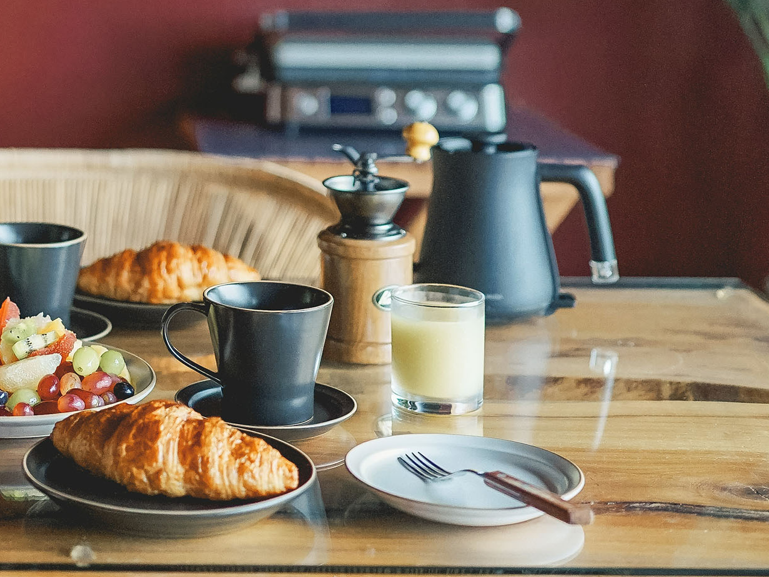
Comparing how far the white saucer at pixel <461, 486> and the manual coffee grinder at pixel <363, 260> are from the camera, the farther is the manual coffee grinder.
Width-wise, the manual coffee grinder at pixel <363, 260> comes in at 0.07 m.
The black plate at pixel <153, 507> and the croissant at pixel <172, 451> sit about 0.04 m from each other.
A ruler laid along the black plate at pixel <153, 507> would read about 0.17 m.
